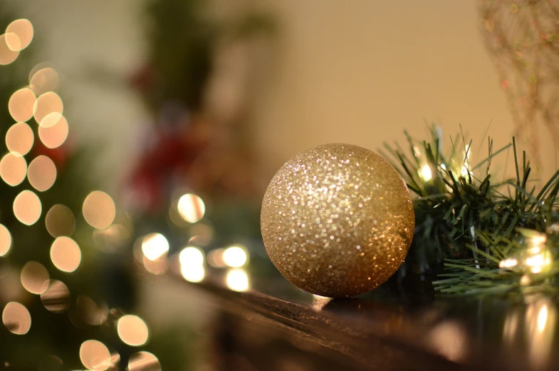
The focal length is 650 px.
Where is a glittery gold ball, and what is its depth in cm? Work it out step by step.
Position in the image: (337, 220)
Edge pixels: (263, 239), (410, 200)
Span in pixels = √((410 − 263)² + (239 − 200)²) = 152 px
Physical span ≈ 6.9 cm
Depth = focal length × physical span ÷ span in pixels = 650 × 6.9 ÷ 152 = 29.5 cm
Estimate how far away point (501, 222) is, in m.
0.306
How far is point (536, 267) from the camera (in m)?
0.293
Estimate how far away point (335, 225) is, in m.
0.293
